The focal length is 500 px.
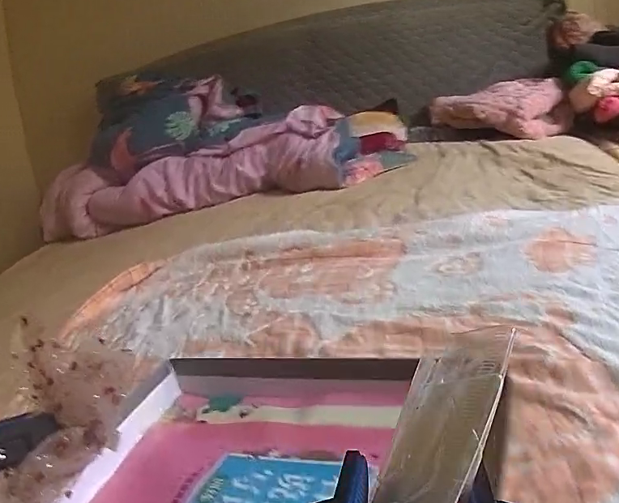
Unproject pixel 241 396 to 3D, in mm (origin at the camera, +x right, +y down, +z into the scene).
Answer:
(-61, 122, 415)

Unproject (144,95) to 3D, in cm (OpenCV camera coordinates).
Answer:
(-61.6, -58.2, 169.8)

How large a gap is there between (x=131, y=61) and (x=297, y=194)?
1.662m

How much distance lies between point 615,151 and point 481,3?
3.042ft

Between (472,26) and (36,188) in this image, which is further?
(36,188)

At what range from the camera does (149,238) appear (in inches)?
49.08

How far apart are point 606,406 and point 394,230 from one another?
18.93 inches

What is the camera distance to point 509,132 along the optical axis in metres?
1.469

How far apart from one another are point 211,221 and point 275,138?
11.82 inches

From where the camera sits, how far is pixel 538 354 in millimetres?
369

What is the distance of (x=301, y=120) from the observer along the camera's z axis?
131.1 cm

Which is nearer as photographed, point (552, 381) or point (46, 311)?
point (552, 381)

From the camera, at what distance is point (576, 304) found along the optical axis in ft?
1.431

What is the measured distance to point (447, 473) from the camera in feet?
0.329

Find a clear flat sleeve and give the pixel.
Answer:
(441,454)

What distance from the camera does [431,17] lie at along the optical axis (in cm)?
184.8

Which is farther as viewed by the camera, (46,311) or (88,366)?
(46,311)

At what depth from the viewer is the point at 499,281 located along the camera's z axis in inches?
20.87
